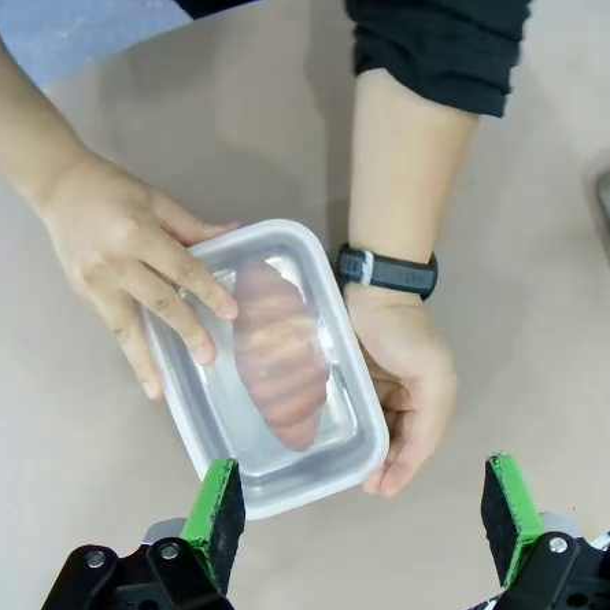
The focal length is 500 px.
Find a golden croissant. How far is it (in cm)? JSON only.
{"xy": [280, 359], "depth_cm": 34.5}
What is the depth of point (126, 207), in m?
0.26
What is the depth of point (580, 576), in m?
0.09
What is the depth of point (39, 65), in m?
1.11
